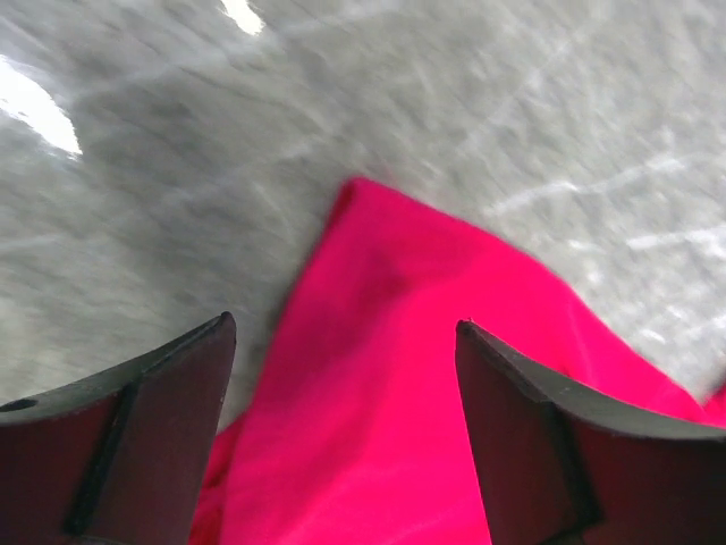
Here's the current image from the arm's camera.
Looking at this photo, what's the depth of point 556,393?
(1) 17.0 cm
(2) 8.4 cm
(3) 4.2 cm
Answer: (2)
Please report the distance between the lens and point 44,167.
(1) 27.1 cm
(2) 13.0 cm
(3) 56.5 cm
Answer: (2)
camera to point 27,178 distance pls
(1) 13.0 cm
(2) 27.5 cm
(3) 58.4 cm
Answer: (1)
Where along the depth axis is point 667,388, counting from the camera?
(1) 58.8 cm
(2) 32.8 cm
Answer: (2)
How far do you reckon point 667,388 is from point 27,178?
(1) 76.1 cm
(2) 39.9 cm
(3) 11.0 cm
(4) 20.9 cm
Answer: (2)
